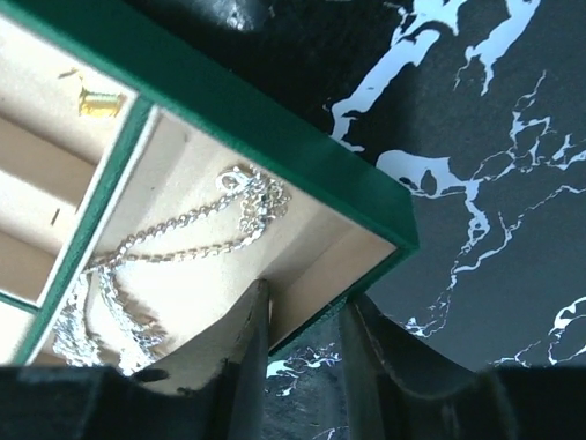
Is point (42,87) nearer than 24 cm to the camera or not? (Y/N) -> Y
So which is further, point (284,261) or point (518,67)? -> Point (284,261) sits farther back.
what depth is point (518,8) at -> Maybe 9.1 cm.
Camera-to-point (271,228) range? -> Depth: 12.8 cm.
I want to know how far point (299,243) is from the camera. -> Close to 13.0 cm.
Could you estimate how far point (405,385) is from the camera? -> 6.4 cm from the camera.
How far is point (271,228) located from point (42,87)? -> Looks like 6.5 cm.
